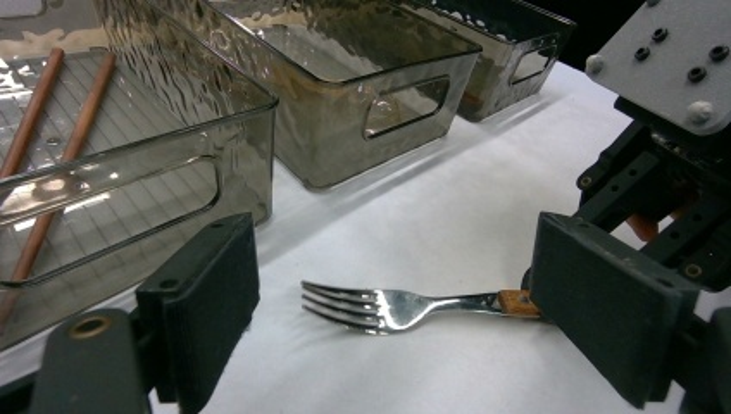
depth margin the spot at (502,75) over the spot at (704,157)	6.9 inches.
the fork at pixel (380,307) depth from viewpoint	7.5 inches.
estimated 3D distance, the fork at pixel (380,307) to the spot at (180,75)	7.5 inches.
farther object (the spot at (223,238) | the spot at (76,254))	The spot at (76,254).
